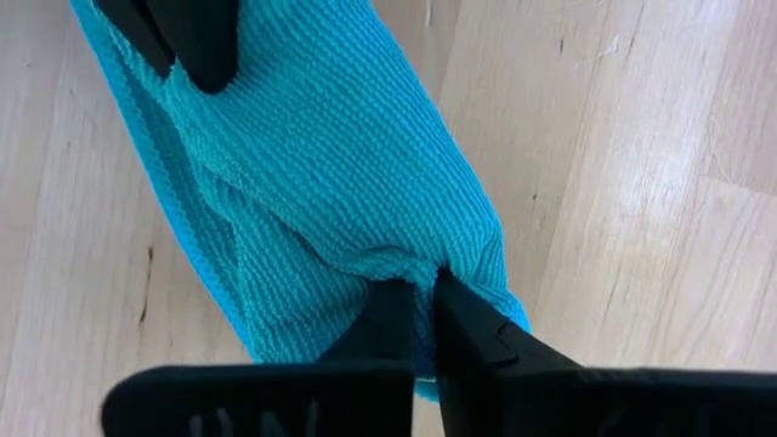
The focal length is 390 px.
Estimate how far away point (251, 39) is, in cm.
9.2
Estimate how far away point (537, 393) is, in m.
0.04
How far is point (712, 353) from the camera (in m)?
0.14
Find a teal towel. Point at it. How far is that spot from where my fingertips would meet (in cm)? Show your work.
Where the fingertips would meet: pixel (428, 291), depth ~ 11.0 cm
Teal towel: pixel (317, 187), depth ~ 9.5 cm
Forward = object depth - fingertip depth = 9.5 - 11.0 = -1.5 cm
Right of the fingertips ~ -2.8 cm
Down from the fingertips ~ -2.8 cm
Straight-line distance = sqrt(forward**2 + right**2 + down**2) = sqrt((-1.5)**2 + (-2.8)**2 + (-2.8)**2) = 4.2 cm
